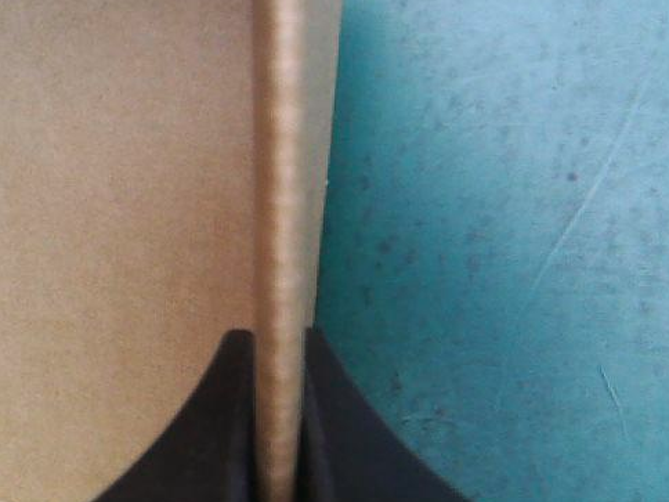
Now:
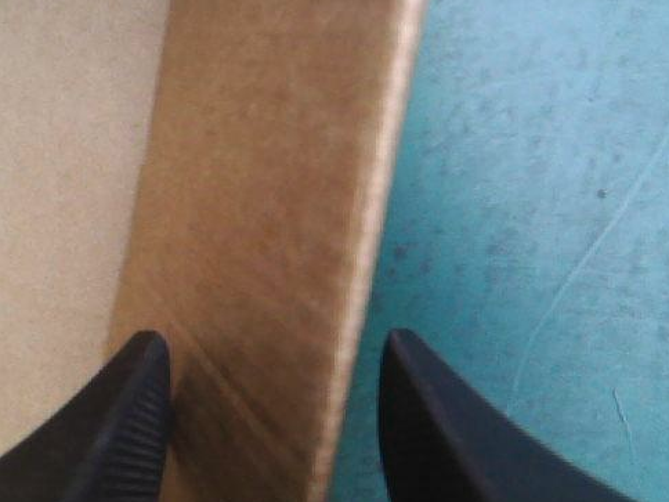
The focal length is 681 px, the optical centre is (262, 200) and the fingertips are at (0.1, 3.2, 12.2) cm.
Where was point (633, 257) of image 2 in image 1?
[608, 236]
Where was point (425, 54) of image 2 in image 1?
[394, 58]
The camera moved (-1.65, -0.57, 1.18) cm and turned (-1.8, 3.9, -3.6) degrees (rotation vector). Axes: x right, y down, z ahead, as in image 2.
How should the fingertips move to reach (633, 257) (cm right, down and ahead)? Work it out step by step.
In image 1: (608, 236)
Lens distortion: small
Without the rotation = (608, 236) rotated by (1.8, -3.9, 3.6) degrees = (549, 233)
Disparity in x = 549 − 633 = -84 px
Pixels from centre = 549 − 262 = 287 px
Depth = (focal length × move right − pixels from centre × move ahead) ÷ disparity = (681 × (-1.65) − 287 × 1.18) ÷ (-84) = (-1123.65 − 338.66) ÷ (-84) = -1462.31 ÷ (-84) = 17.4 cm
Right of the camera = (x − centre x) × depth ÷ focal length = (633 − 262) × 17.4 ÷ 681 = 9.5 cm
Down from the camera = (y − centre y) × depth ÷ focal length = (257 − 200) × 17.4 ÷ 681 = 1.5 cm
From the fingertips = (right, down, depth) − fingertips = (9.5, 1.5, 17.4) − (0.1, 3.2, 12.2) = (9.4, -1.7, 5.2) cm
If I closed now, would that point be between the fingertips? no
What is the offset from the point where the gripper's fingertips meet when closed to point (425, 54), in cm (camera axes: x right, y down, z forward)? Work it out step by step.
In image 1: (394, 58)
Lens distortion: small
Without the rotation = (394, 58) rotated by (1.8, -3.9, 3.6) degrees = (356, 44)
Disparity in x = 356 − 425 = -69 px
Pixels from centre = 356 − 262 = 94 px
Depth = (focal length × move right − pixels from centre × move ahead) ÷ disparity = (681 × (-1.65) − 94 × 1.18) ÷ (-69) = (-1123.65 − 110.92) ÷ (-69) = -1234.57 ÷ (-69) = 17.9 cm
Right of the camera = (x − centre x) × depth ÷ focal length = (425 − 262) × 17.9 ÷ 681 = 4.3 cm
Down from the camera = (y − centre y) × depth ÷ focal length = (54 − 200) × 17.9 ÷ 681 = -3.8 cm
From the fingertips = (right, down, depth) − fingertips = (4.3, -3.8, 17.9) − (0.1, 3.2, 12.2) = (4.2, -7.0, 5.7) cm
If I closed now, would that point be between the fingertips? no
